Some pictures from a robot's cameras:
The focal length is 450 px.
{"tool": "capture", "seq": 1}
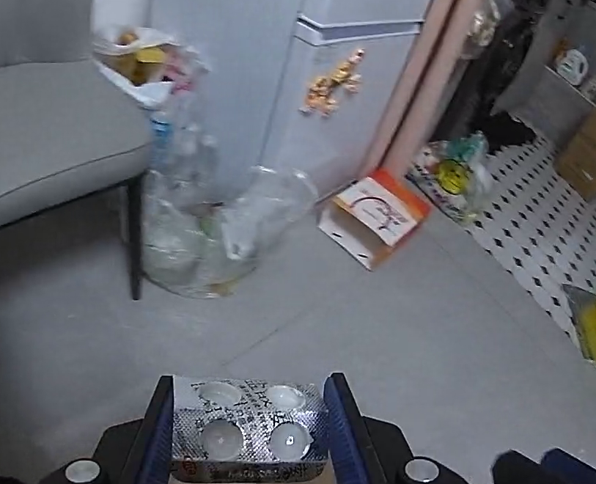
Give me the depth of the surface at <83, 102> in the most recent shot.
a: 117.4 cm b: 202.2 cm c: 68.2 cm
c
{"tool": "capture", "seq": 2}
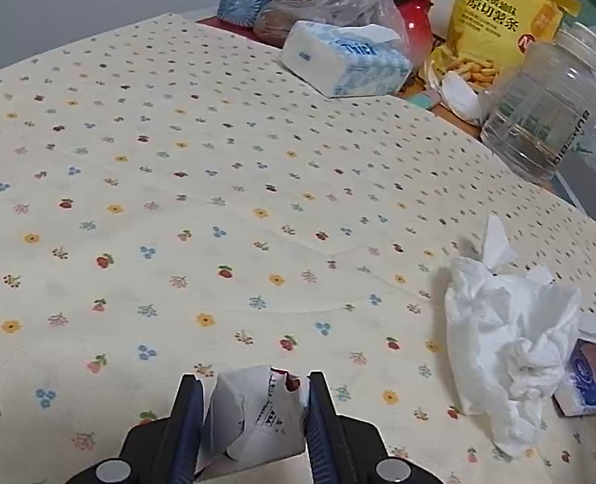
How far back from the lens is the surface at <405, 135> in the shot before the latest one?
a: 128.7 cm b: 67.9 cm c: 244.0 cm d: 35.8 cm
a
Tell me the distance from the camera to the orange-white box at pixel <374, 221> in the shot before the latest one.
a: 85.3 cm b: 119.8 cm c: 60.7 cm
b
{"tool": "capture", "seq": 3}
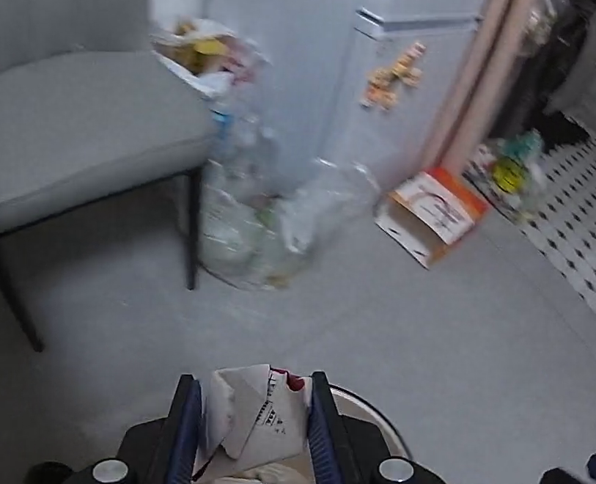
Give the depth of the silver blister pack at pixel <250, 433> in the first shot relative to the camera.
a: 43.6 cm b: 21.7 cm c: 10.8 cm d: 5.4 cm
c
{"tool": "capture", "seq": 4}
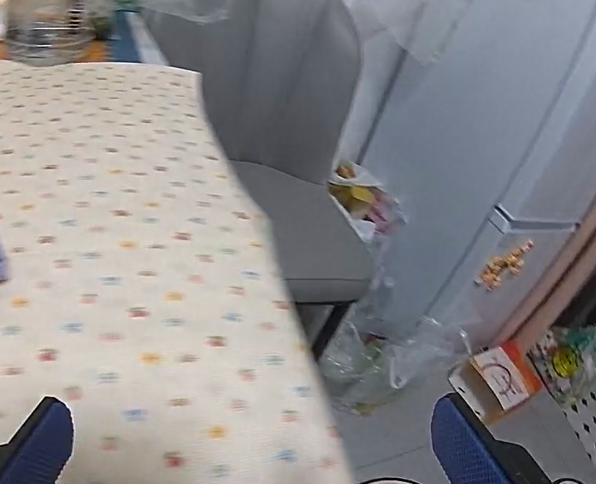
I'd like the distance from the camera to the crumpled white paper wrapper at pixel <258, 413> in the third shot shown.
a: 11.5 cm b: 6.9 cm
a
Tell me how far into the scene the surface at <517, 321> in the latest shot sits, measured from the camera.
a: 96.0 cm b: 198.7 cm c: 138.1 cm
c
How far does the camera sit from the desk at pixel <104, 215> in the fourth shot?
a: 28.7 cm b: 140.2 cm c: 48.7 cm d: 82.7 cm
a
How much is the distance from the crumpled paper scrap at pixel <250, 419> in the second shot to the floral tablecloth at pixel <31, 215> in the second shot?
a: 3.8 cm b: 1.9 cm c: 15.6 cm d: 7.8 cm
c
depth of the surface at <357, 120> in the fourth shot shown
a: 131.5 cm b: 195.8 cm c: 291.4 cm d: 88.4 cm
a
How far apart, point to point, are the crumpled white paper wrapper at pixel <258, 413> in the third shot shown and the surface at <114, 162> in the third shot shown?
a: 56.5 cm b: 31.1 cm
a
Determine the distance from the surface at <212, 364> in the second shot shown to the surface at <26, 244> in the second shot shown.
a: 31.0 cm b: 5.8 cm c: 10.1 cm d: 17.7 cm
c
